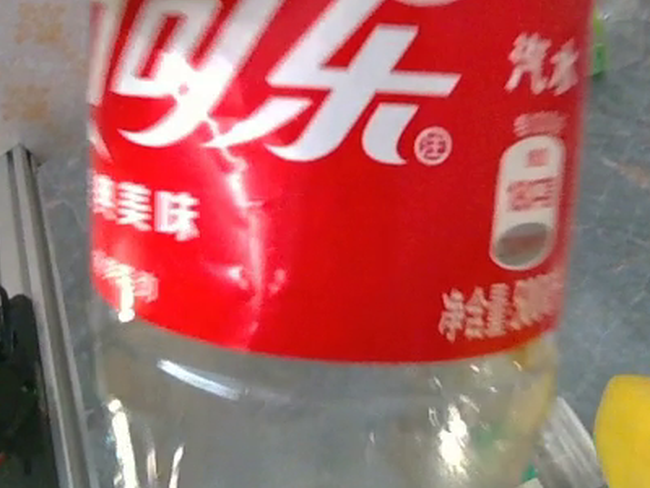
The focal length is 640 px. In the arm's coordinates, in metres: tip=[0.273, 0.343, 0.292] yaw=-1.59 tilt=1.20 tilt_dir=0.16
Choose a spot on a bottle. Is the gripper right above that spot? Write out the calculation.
Bottle: pixel (324, 396)
Going straight down, the gripper lands at: (280, 406)
Gap right in the image: about 0.015 m
Gap up in the image: about -0.009 m
Image right, in the arm's axes = (cos(yaw), sin(yaw)) = (cos(-1.59), sin(-1.59)) = (-0.019, -1.000)
Image up, in the arm's axes = (-sin(yaw), cos(yaw)) = (1.000, -0.019)
Move = gap right * image right + gap up * image up = 0.015 * (-0.019, -1.000) + (-0.009) * (1.000, -0.019) = (-0.009, -0.015) m
Goal = tip + move = (0.273, 0.343) + (-0.009, -0.015) = (0.264, 0.328) m
Length of the move = sqrt((-0.009)^2 + (-0.015)^2) = 0.017 m
Lined up (within 0.02 m)? 0.017 < 0.02, so yes
